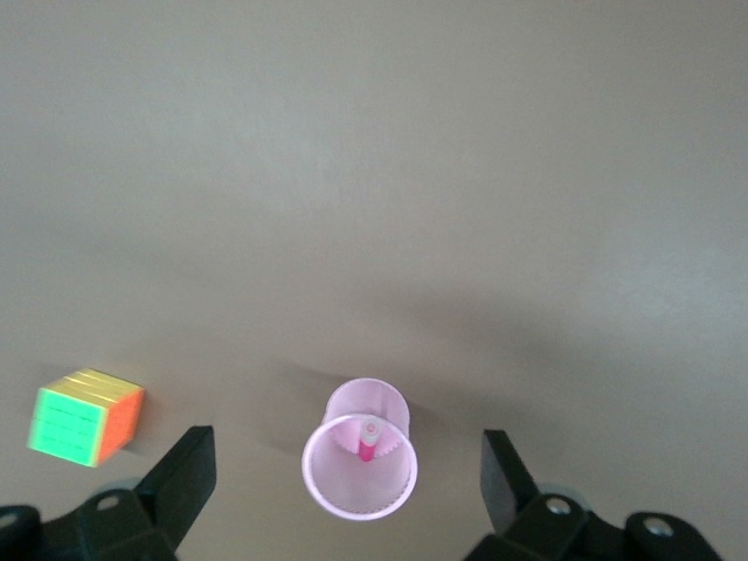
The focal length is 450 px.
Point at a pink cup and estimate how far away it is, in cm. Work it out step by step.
Pixel: (360, 468)
Edge pixels: (345, 383), (368, 520)
Size in pixels = sqrt((368 - 345)**2 + (520 - 383)**2) = 139 px
Real size ~ 12.5 cm
Depth = focal length * real size / size in pixels = 450 * 12.5 / 139 = 40.5 cm
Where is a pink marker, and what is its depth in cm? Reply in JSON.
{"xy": [367, 442], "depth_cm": 43.6}
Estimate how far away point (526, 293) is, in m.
0.433
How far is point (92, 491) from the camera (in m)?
0.479
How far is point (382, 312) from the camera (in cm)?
44.2
